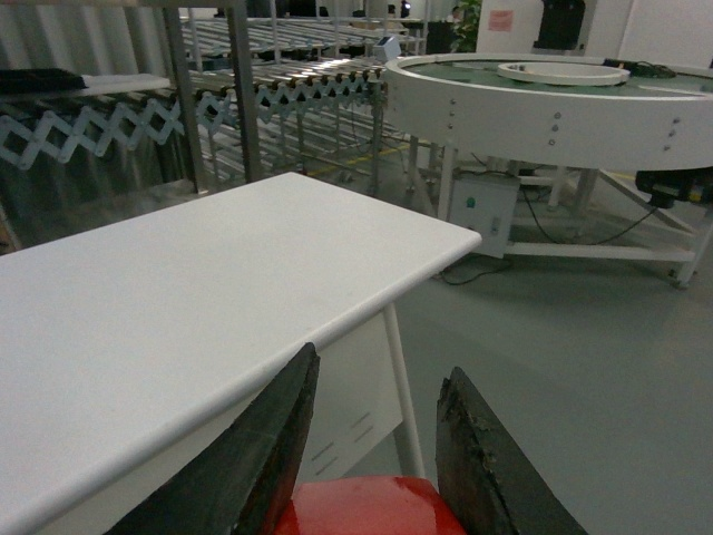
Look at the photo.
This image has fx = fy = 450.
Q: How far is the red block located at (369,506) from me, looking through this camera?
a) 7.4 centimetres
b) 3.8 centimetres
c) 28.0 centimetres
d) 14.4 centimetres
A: a
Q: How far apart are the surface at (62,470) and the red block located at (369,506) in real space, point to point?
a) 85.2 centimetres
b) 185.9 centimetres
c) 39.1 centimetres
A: c
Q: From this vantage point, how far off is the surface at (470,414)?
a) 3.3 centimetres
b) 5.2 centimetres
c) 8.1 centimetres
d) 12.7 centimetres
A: c
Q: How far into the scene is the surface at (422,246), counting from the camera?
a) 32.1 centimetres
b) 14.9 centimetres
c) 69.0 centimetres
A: c
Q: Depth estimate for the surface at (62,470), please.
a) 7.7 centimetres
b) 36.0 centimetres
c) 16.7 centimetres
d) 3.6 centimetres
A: b
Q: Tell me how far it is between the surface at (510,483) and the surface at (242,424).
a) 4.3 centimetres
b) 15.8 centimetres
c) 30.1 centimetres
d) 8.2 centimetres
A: a
